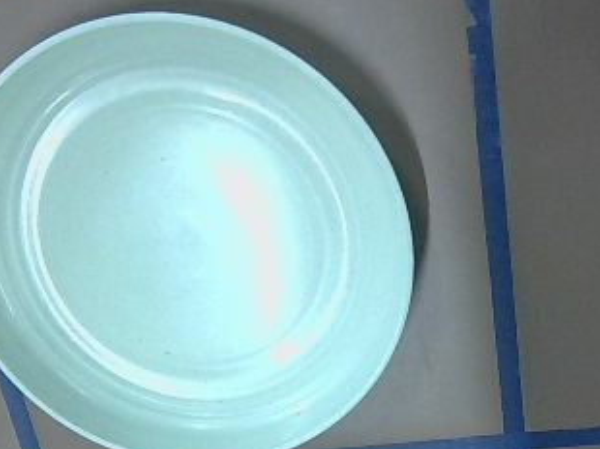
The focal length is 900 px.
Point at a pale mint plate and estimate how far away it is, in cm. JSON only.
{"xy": [179, 221], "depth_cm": 38.9}
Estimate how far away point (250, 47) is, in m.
0.343
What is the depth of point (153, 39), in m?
0.348
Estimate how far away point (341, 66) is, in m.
0.365
